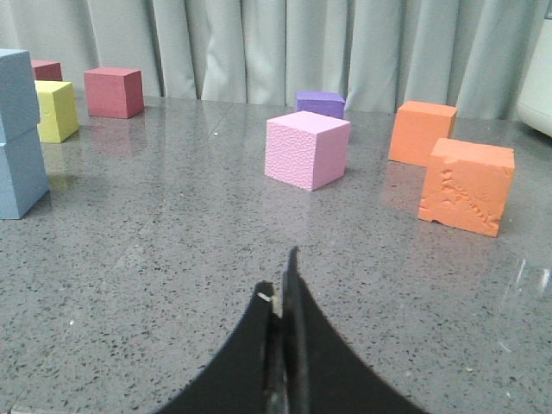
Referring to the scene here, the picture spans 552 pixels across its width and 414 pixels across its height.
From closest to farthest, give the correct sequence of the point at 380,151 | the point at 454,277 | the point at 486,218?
the point at 454,277
the point at 486,218
the point at 380,151

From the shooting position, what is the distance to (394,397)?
0.065 m

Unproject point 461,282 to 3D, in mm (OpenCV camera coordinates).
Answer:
(126, 57, 287)

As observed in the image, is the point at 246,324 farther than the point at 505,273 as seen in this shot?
No

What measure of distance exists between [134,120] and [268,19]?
0.907 feet

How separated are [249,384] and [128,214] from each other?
305 millimetres

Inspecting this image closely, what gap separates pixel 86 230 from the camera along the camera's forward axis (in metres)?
0.323

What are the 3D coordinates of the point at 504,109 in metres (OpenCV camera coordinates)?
(0.393, -0.148, 0.730)

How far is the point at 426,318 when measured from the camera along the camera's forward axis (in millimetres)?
252

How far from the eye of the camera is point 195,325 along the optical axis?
0.775 ft

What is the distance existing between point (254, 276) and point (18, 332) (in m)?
0.135

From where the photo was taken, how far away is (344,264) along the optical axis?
0.300 meters

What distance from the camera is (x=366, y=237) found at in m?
0.336

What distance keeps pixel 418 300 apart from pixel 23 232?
0.283 m

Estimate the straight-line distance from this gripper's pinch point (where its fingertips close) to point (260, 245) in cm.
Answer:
20.1

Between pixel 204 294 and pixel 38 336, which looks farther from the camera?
pixel 204 294

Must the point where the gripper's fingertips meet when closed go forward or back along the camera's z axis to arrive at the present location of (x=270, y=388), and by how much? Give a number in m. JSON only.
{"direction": "back", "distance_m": 0.045}

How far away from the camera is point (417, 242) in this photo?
33.3 cm

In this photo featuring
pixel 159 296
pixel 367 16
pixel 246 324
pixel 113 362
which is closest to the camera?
pixel 246 324

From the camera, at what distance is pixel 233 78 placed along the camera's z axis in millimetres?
740

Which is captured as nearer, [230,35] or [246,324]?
[246,324]

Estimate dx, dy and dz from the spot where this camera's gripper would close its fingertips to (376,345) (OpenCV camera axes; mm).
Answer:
(52, 48, 113)

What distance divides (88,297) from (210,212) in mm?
130

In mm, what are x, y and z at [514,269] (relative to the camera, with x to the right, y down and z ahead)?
(172, 52, 306)

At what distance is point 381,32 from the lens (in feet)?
2.244

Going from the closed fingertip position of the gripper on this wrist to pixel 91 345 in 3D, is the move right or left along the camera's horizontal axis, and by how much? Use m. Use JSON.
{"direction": "left", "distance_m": 0.096}

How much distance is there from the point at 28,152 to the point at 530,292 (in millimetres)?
386
